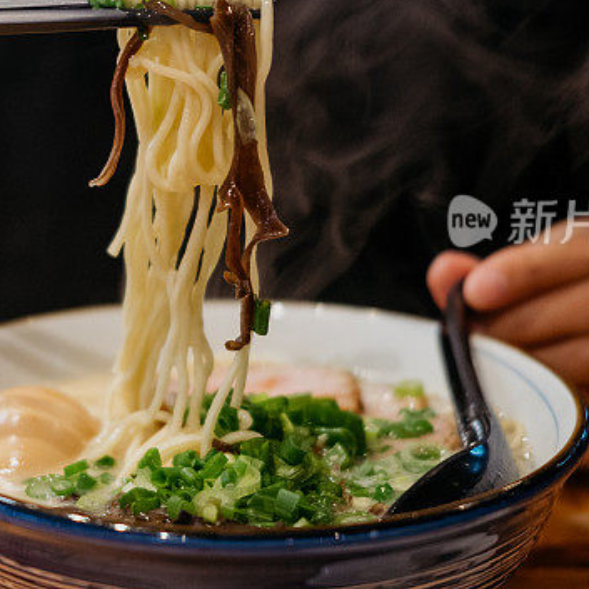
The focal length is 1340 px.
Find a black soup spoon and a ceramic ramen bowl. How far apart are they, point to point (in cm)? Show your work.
Black soup spoon: pixel (469, 422), depth ≈ 45.6 cm
Ceramic ramen bowl: pixel (206, 568), depth ≈ 35.3 cm
Gap across the image ≈ 9.7 cm
Depth gap = 45.6 - 35.3 = 10.3 cm
Total distance = sqrt(gap across the image^2 + depth gap^2) = sqrt(9.7^2 + 10.3^2) = 14.1 cm
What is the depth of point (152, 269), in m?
0.486
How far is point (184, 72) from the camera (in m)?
0.458
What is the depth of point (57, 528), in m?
0.359
